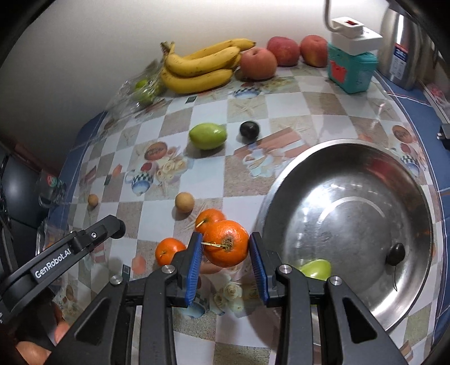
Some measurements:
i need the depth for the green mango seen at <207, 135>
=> The distance between the lens and the green mango seen at <207, 135> is 22.4 centimetres.
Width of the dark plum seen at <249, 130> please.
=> The dark plum seen at <249, 130> is roughly 2.7 centimetres across.
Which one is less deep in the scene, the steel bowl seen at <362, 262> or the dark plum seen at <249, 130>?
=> Of the steel bowl seen at <362, 262> and the dark plum seen at <249, 130>, the camera is closer to the steel bowl.
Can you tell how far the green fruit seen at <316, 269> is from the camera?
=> The z-distance from the camera to the green fruit seen at <316, 269> is 13.2 centimetres.
